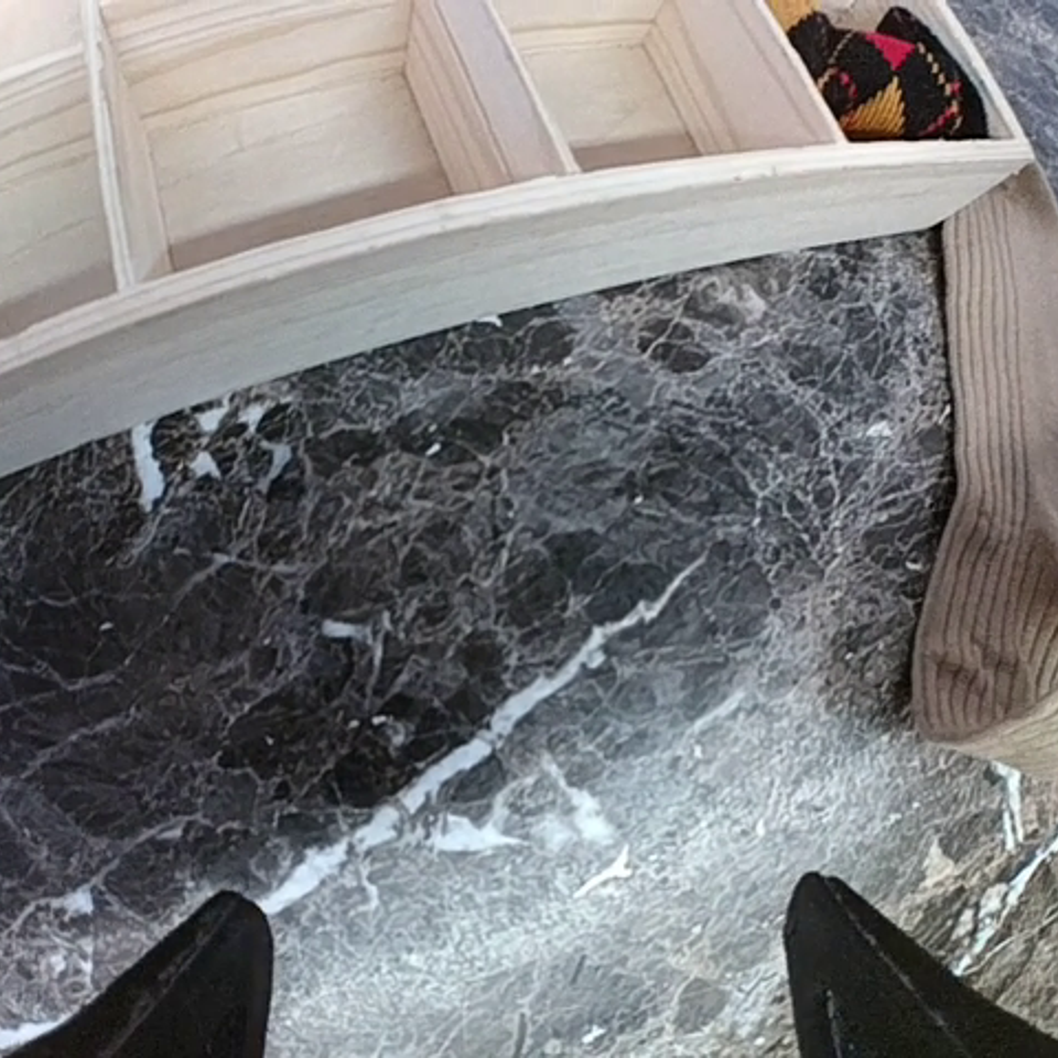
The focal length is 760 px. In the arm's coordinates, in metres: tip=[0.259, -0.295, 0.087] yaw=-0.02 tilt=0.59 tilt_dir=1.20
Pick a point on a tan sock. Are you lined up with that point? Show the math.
Tan sock: at (1019, 688)
Going straight down, the gripper lands at: (454, 811)
Offset right in the image: about 0.169 m
Offset up in the image: about 0.017 m
Image right, in the arm's axes = (cos(yaw), sin(yaw)) = (cos(-0.02), sin(-0.02)) = (1.000, -0.020)
Image up, in the arm's axes = (-sin(yaw), cos(yaw)) = (0.020, 1.000)
Move = offset right * image right + offset up * image up = 0.169 * (1.000, -0.020) + 0.017 * (0.020, 1.000) = (0.169, 0.014) m
Target = tip + move = (0.259, -0.295) + (0.169, 0.014) = (0.428, -0.281) m
Length of the move = sqrt(0.169^2 + 0.014^2) = 0.170 m
Lined up (within 0.02 m)? 0.170 >= 0.02, so no
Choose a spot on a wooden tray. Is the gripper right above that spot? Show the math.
Wooden tray: at (113, 214)
Going straight down, the gripper lands at: (454, 811)
Offset right in the image: about -0.067 m
Offset up in the image: about 0.112 m
Image right, in the arm's axes = (cos(yaw), sin(yaw)) = (cos(-0.02), sin(-0.02)) = (1.000, -0.020)
Image up, in the arm's axes = (-sin(yaw), cos(yaw)) = (0.020, 1.000)
Move = offset right * image right + offset up * image up = -0.067 * (1.000, -0.020) + 0.112 * (0.020, 1.000) = (-0.065, 0.113) m
Target = tip + move = (0.259, -0.295) + (-0.065, 0.113) = (0.194, -0.182) m
Length of the move = sqrt((-0.065)^2 + 0.113^2) = 0.130 m
Lined up (within 0.02 m)? 0.130 >= 0.02, so no
